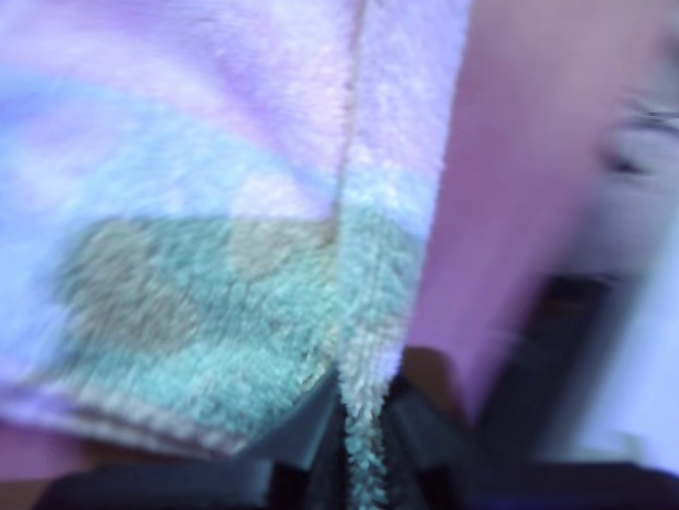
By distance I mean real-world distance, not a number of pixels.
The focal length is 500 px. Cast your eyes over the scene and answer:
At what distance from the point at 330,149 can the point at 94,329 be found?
8.6 cm

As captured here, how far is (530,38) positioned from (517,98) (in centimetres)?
2.2

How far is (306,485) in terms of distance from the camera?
0.073m

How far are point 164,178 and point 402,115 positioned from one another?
0.248ft

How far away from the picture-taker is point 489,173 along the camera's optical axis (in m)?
0.150

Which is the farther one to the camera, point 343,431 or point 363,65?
point 363,65

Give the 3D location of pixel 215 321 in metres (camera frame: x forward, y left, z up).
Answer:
(0.143, 0.035, -0.019)

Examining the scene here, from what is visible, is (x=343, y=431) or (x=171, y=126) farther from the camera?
(x=171, y=126)

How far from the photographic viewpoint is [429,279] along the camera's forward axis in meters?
0.143

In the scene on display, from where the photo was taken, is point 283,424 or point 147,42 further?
point 147,42

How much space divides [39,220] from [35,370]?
4.3 cm

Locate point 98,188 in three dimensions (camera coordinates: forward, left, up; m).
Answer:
(0.152, 0.073, 0.020)

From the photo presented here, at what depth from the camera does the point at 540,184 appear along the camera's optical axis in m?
0.148

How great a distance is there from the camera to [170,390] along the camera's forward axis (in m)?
0.139

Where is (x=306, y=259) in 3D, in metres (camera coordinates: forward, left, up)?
(0.145, 0.009, -0.001)

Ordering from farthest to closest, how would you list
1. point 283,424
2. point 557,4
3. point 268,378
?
point 557,4
point 268,378
point 283,424

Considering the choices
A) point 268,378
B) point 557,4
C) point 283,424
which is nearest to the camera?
point 283,424

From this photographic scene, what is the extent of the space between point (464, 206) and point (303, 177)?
0.162 ft

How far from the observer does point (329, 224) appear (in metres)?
0.147

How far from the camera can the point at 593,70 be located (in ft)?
0.510

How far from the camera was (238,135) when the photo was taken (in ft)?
0.513

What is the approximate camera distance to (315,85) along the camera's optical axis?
6.28 inches

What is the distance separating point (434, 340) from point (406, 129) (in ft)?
0.212
